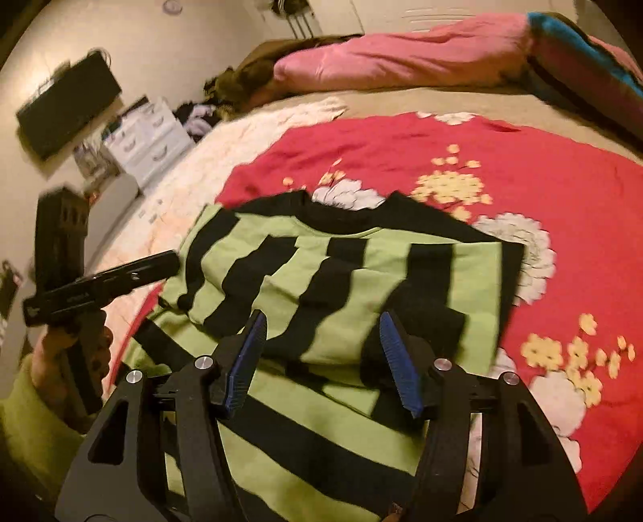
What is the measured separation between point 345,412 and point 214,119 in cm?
194.3

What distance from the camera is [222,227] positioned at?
0.310 metres

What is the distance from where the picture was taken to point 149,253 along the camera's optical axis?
44.9 centimetres

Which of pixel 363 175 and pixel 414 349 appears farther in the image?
pixel 363 175

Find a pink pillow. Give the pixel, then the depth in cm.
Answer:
(402,60), 49.2 cm

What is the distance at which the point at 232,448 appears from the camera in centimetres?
16.0

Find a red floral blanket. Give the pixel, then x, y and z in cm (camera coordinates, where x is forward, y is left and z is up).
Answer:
[523,169], at (23.5, -27.1, 11.7)

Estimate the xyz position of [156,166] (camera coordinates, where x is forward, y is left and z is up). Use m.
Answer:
(1.288, 1.079, 0.588)

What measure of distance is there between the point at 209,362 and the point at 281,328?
0.133 m

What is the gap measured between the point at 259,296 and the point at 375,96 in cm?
61.3

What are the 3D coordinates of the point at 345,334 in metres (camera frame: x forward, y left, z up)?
(0.171, -0.018, -0.056)

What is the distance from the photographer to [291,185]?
37.8cm

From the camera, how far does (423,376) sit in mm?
72

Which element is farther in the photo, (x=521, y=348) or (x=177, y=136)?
(x=177, y=136)

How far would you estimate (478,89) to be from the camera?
44.7 centimetres

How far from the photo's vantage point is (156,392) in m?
0.062

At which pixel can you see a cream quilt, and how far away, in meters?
[257, 133], 0.645 meters

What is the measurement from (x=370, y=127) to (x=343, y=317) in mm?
362

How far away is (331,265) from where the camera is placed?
220 mm
